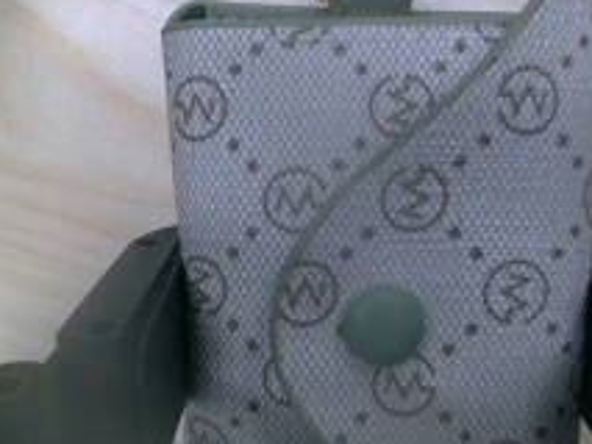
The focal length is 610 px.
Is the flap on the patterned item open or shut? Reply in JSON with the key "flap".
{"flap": "shut"}
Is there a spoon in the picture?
No, there isn't.
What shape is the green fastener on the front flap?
The green fastener is round.
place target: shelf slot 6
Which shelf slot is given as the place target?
The place target is shelf slot 6.
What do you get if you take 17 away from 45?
Taking 17 away from 45 leaves 28.
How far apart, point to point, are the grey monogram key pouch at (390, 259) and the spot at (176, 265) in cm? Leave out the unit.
3.1
